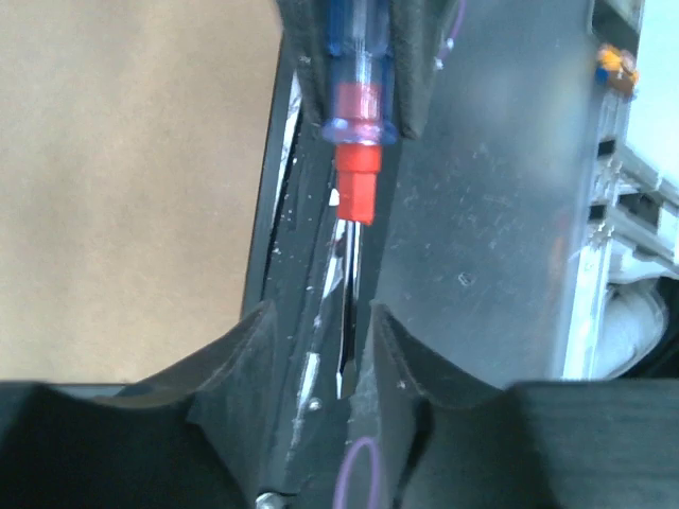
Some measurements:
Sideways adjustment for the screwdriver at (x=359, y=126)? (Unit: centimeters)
Right 1.1 centimeters
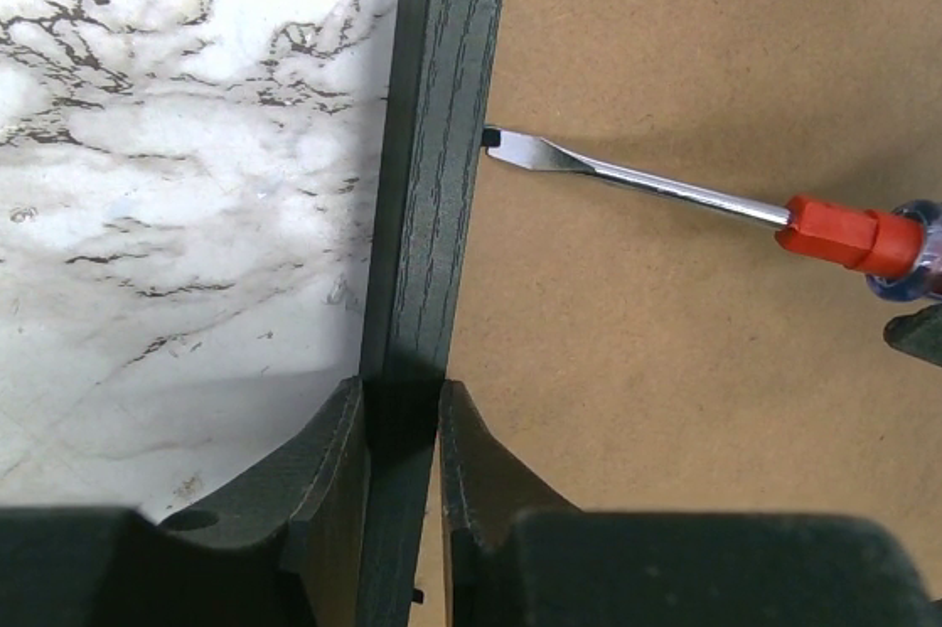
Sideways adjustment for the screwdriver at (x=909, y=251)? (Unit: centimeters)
Right 9.7 centimeters
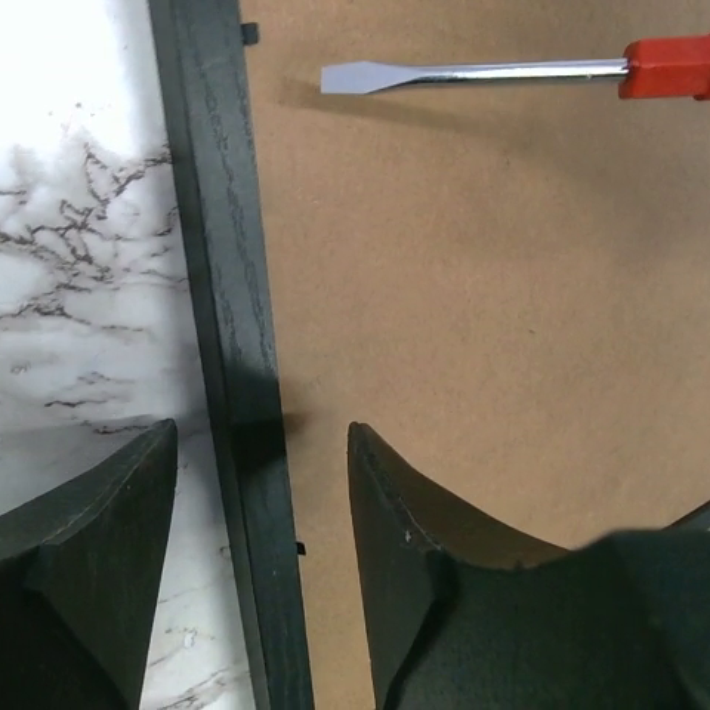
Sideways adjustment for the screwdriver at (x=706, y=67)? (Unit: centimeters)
Right 8.6 centimeters
